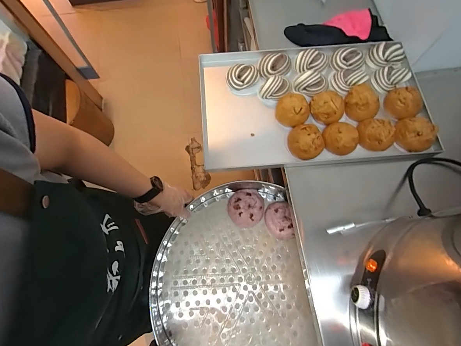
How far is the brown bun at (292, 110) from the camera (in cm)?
59.9
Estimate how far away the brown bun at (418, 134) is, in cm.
58.2
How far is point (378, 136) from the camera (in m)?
0.56
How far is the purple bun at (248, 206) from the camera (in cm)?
68.2
